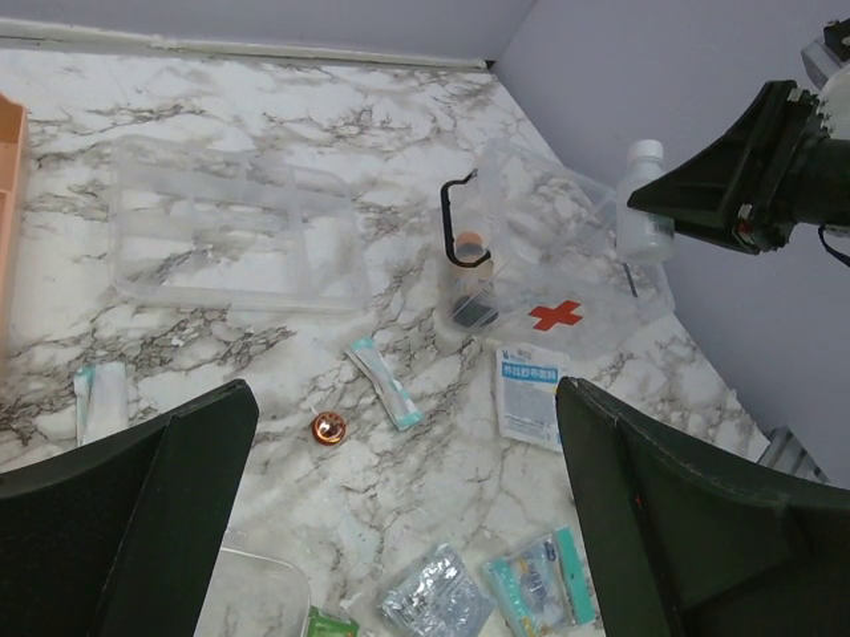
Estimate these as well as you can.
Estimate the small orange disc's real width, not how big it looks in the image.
around 27 mm
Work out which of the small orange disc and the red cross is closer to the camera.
the small orange disc
